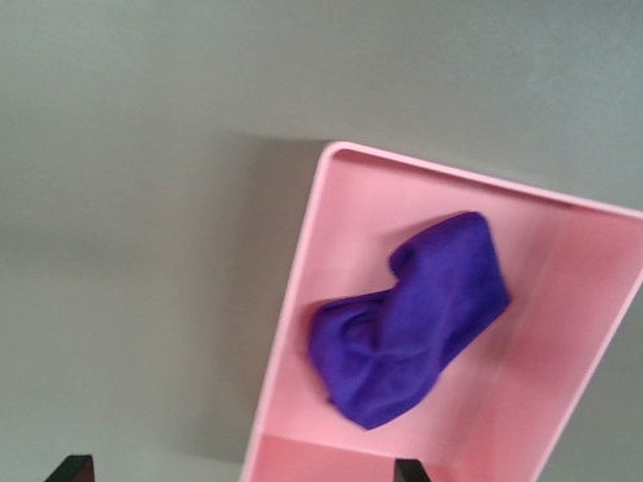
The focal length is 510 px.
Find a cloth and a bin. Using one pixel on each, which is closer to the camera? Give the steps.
Cloth: pixel (411, 324), depth ≈ 42.8 cm
Bin: pixel (307, 466), depth ≈ 50.0 cm
Depths: 42.8 < 50.0
Answer: cloth
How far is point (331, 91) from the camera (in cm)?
40.0
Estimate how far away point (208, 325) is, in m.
0.48
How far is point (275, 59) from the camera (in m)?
0.39
